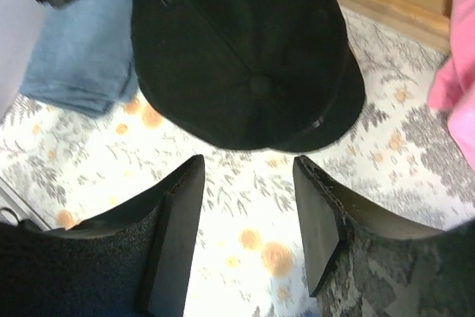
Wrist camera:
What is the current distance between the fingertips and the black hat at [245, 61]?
9.4 centimetres, roughly.

